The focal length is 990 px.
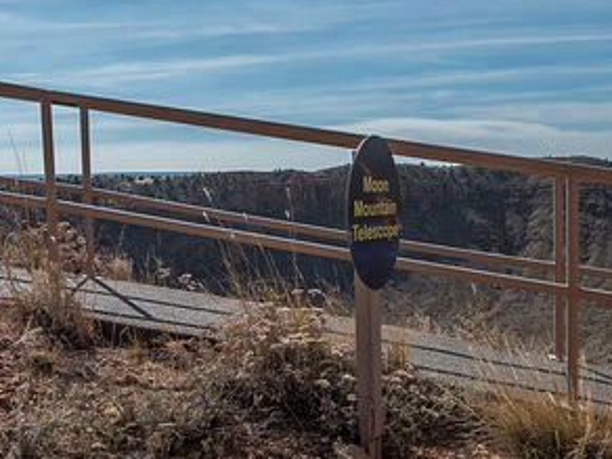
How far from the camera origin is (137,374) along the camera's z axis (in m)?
5.44

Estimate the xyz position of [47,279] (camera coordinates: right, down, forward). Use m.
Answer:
(-1.64, 0.32, 6.20)

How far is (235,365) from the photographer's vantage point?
17.6ft

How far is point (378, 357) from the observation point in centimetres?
471

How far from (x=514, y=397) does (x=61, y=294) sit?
289 cm

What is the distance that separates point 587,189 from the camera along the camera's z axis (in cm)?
7438

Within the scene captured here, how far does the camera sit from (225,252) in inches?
250

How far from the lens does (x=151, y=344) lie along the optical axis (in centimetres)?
595

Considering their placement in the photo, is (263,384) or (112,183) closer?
(263,384)

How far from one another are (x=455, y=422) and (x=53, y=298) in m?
2.52

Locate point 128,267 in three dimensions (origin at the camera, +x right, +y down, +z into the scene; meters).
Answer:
(-1.49, 0.32, 8.26)

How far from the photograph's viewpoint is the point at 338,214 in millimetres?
56428

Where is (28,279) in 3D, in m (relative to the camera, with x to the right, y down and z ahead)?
(-1.93, 0.35, 6.82)

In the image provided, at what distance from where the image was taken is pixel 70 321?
19.5 feet

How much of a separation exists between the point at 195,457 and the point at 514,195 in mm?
73108

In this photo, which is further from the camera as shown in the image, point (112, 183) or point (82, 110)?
point (112, 183)

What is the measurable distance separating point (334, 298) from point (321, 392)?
122 cm

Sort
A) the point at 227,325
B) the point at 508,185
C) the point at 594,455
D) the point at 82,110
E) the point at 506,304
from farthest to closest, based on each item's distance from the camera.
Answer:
1. the point at 508,185
2. the point at 506,304
3. the point at 82,110
4. the point at 227,325
5. the point at 594,455

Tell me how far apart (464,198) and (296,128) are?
6852 centimetres

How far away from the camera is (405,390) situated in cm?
522

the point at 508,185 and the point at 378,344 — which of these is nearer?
the point at 378,344

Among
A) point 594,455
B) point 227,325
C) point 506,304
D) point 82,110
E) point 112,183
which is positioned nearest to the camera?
point 594,455

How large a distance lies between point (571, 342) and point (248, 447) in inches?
70.7
